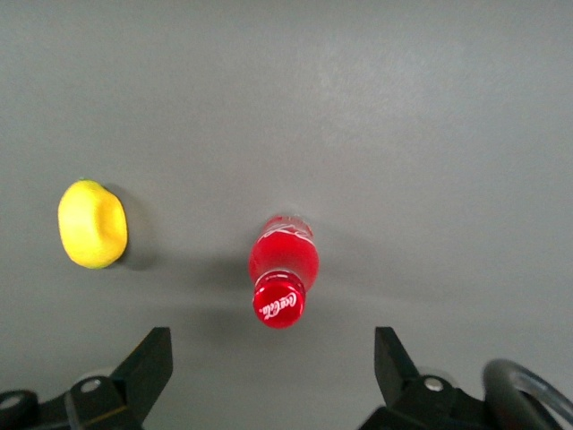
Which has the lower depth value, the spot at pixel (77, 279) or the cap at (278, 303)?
cap at (278, 303)
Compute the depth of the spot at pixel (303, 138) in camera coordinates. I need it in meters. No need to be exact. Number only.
0.34
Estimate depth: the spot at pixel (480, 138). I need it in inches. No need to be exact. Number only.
14
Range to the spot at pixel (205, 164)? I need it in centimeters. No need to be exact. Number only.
35
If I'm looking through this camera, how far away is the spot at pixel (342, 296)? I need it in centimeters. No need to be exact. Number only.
37
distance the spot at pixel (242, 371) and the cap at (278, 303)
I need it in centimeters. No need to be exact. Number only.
25
